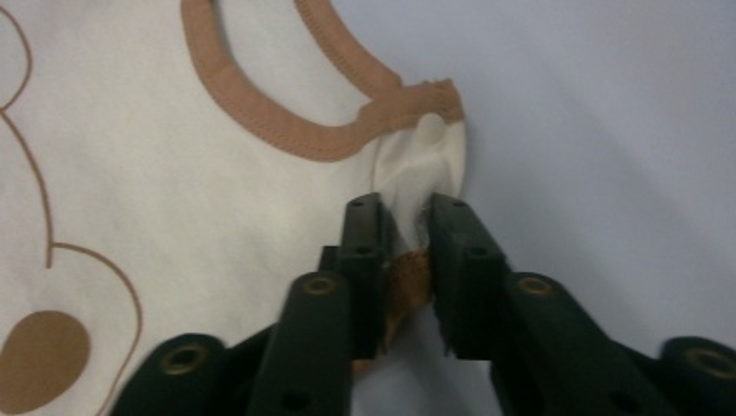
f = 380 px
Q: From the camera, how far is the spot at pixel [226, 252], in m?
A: 0.108 meters
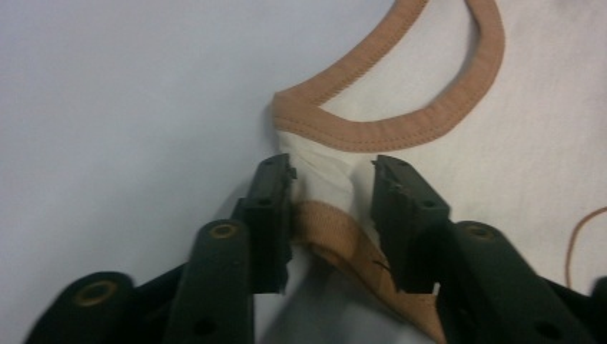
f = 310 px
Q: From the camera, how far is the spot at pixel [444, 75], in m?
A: 0.125 meters
